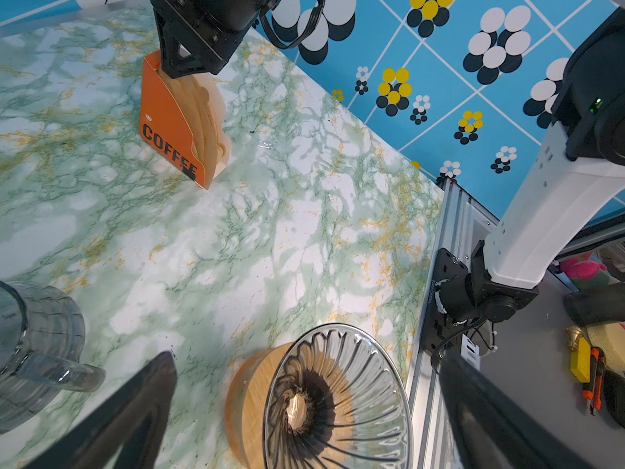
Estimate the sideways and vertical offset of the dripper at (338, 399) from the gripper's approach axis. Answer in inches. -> To center the dripper at (338, 399) on the tool axis, the gripper moves 1.2 in to the right and 6.1 in down.
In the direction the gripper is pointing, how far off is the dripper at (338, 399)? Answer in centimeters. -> It's 7.9 cm.
